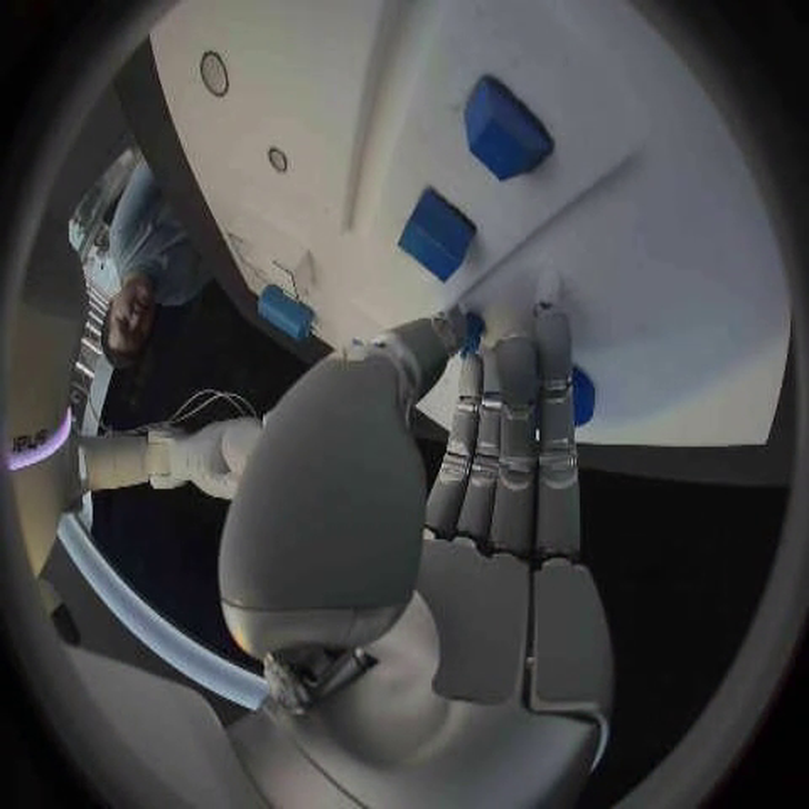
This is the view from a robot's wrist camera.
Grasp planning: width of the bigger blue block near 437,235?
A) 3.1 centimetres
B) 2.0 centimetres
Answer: B
